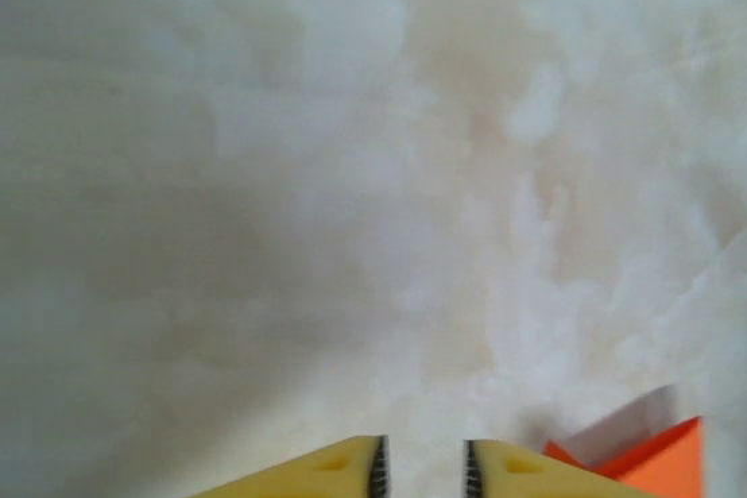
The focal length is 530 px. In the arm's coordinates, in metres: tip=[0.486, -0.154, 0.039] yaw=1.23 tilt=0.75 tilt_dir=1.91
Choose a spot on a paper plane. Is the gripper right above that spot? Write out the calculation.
Paper plane: at (664, 463)
Where the gripper would land: (356, 427)
Gap right in the image ≈ 0.099 m
Gap up in the image ≈ -0.025 m
Image right, in the arm's axes = (cos(yaw), sin(yaw)) = (cos(1.23), sin(1.23)) = (0.334, 0.942)
Image up, in the arm's axes = (-sin(yaw), cos(yaw)) = (-0.942, 0.334)
Move = gap right · image right + gap up · image up = 0.099 · (0.334, 0.942) + (-0.025) · (-0.942, 0.334) = (0.057, 0.085) m
Target = tip + move = (0.486, -0.154) + (0.057, 0.085) = (0.543, -0.069) m
Length of the move = √(0.057² + 0.085²) = 0.102 m
Lined up (within 0.02 m)? 0.102 ≥ 0.02, so no
